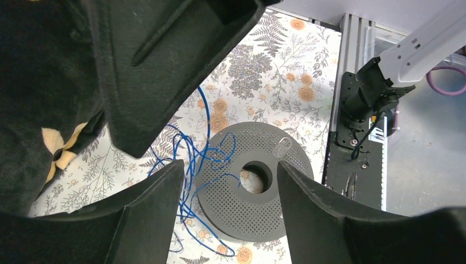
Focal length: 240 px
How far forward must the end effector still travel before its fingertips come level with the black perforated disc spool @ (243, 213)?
6.1 cm
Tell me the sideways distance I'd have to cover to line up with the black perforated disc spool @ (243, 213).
Right by 1.7 cm
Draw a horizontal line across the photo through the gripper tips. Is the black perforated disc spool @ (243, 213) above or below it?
Below
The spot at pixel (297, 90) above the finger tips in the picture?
Yes
